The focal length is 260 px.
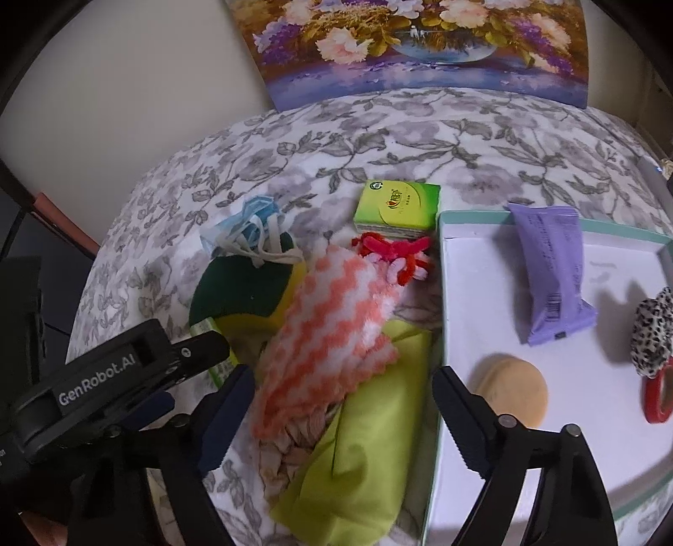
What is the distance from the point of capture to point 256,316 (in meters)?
0.16

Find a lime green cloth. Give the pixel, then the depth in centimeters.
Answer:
(370, 440), 13.6 centimeters

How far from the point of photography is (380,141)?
252 mm

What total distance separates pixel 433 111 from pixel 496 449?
372 millimetres

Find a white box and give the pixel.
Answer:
(449, 336)

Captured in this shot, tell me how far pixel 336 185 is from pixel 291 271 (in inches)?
5.02

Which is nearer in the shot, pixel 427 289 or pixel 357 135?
pixel 427 289

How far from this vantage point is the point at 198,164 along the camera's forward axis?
0.39 metres

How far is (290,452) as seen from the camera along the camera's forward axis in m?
0.14

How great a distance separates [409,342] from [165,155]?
2.442 feet

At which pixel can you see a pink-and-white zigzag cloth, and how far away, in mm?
(332, 331), 135 mm

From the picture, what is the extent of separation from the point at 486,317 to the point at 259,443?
0.17 metres

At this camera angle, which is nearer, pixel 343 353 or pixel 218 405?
pixel 218 405

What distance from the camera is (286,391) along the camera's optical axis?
5.40 inches

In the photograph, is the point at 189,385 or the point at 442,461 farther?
the point at 189,385

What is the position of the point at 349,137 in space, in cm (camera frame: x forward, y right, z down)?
(28.1, 1.1, -20.0)

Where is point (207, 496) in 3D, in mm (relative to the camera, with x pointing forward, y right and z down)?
(42, -32, 48)

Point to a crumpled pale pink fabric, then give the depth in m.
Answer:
[290,445], 0.139 m

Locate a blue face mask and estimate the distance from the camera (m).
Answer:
[248,227], 0.167 m

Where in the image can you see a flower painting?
(420,45)

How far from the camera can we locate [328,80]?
321 millimetres

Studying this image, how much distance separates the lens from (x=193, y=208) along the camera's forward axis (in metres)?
0.32

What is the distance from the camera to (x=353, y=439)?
0.14 m
